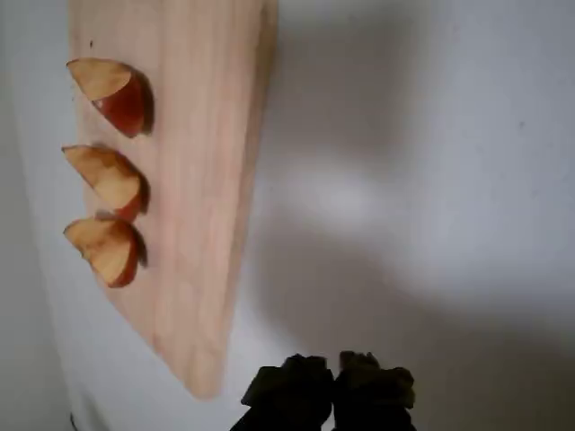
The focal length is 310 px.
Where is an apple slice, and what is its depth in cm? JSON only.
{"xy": [106, 242], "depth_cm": 14.4}
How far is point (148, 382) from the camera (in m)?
0.230
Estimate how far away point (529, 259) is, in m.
0.068
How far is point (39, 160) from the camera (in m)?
0.247
